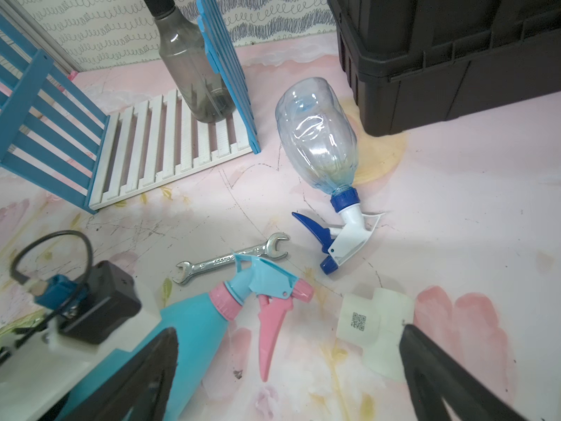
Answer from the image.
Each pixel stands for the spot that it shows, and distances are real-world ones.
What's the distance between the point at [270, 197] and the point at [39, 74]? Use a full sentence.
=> Measured in 3D, the distance from the point at [270, 197] to the point at [39, 74] is 39.4 centimetres.
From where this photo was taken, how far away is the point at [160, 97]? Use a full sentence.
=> The distance between the camera and the point at [160, 97] comes out to 46.6 centimetres.
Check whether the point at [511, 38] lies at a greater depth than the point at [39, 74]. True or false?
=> False.
